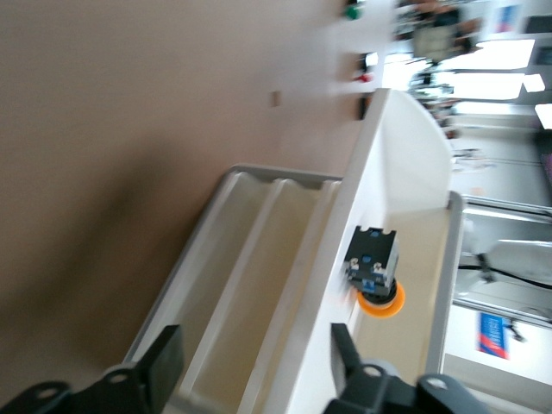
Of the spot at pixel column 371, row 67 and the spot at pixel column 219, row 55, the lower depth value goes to the spot at pixel column 219, row 55.
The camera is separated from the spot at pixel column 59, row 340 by 27.5 centimeters.
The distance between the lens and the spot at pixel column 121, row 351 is 33.6 centimeters.
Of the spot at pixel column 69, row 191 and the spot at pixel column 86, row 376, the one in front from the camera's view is the spot at pixel column 69, row 191.
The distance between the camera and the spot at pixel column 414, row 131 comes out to 29.1 centimeters.
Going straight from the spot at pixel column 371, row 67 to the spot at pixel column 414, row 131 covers 91.2 centimeters.
